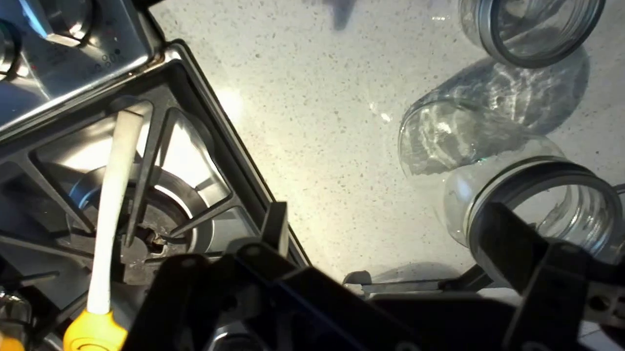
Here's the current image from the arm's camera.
how far pixel <257, 269> from the yellow-headed utensil at <105, 234>
No need to be exact. Reply in plain English.
=> ~11 inches
How far off is pixel <484, 110> from pixel <203, 265>? No need to be exact. Reply in plain English.
=> Somewhere around 13 inches.
How far do you reckon pixel <379, 164> is from pixel <340, 198>? No need to be exact. Reply in plain English.
=> About 2 inches, straight-line.
Who is nearer to the camera, pixel <490, 23> or the yellow-headed utensil at <105, 234>? Reply in plain English.
=> pixel <490, 23>
Of the two, pixel <340, 198> and pixel <203, 265>, which is closest to the camera? Reply in plain English.
=> Pixel <203, 265> is closest.
